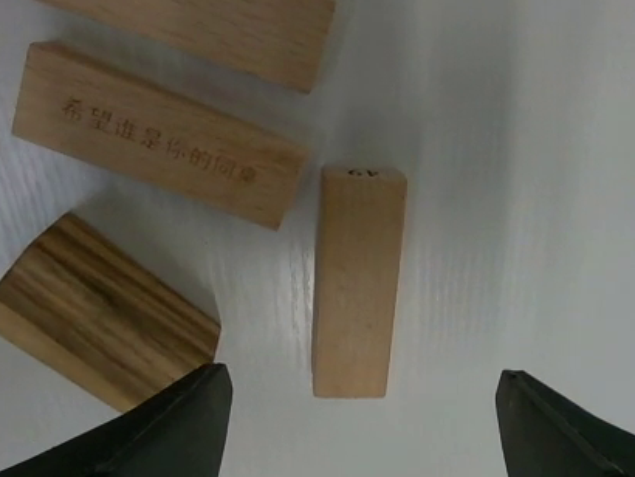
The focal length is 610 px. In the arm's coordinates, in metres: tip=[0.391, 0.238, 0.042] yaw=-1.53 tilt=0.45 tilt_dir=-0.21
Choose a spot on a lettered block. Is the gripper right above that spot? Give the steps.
Lettered block: pixel (363, 202)
Where the gripper would land: (342, 318)
Offset right in the image ≈ 0.006 m
Offset up in the image ≈ 0.036 m
Image right, in the arm's axes = (cos(yaw), sin(yaw)) = (cos(-1.53), sin(-1.53)) = (0.041, -0.999)
Image up, in the arm's axes = (-sin(yaw), cos(yaw)) = (0.999, 0.041)
Move = offset right × image right + offset up × image up = 0.006 × (0.041, -0.999) + 0.036 × (0.999, 0.041) = (0.036, -0.005) m
New position = tip + move = (0.391, 0.238) + (0.036, -0.005) = (0.427, 0.233) m
Length of the move = √(0.036² + (-0.005)²) = 0.036 m
Lined up (within 0.02 m)? 0.036 ≥ 0.02, so no
